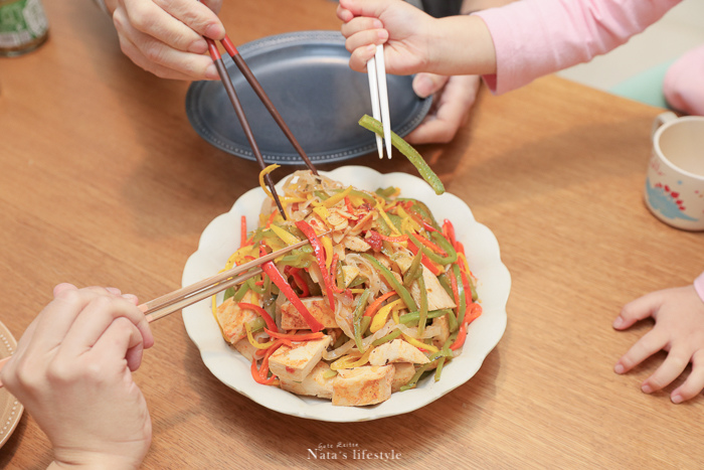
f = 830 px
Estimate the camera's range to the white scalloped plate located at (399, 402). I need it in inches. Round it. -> 25 inches.
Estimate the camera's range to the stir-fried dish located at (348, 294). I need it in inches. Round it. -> 26 inches.
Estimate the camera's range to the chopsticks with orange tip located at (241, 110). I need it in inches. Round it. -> 27 inches.
